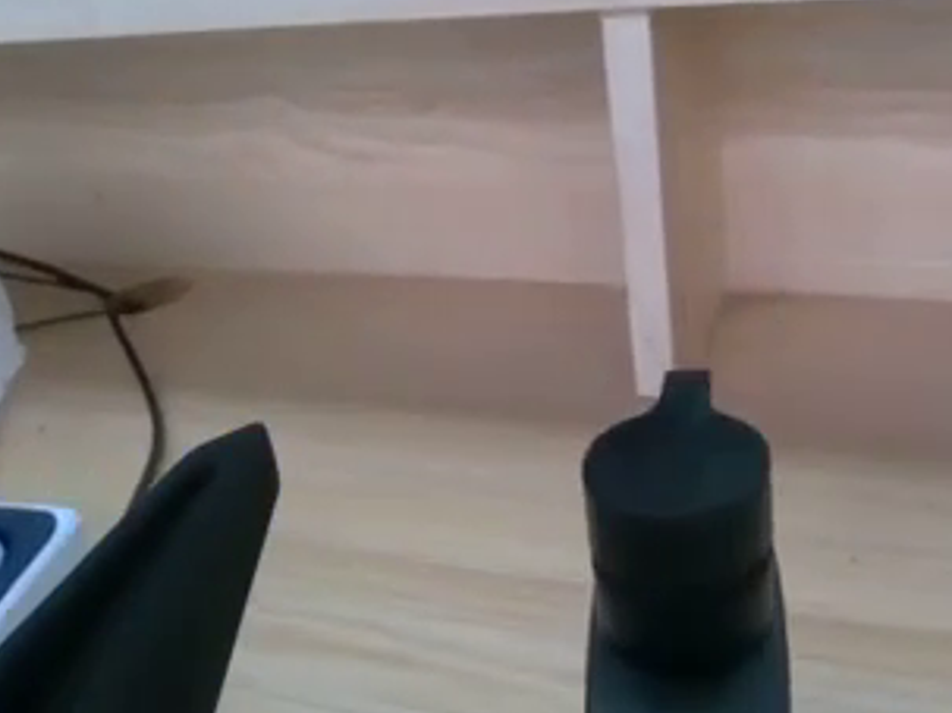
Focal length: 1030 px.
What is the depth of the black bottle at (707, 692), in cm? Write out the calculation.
Actual size ≈ 3.2 cm
Edges: (587, 695), (785, 691)
Apparent size = √((785 − 587)² + (695 − 691)²) = 198 px
Depth = focal length × actual size / apparent size = 1030 × 3.2 / 198 = 16.6 cm
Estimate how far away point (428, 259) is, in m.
0.552
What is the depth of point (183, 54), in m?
0.534
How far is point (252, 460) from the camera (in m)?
0.116
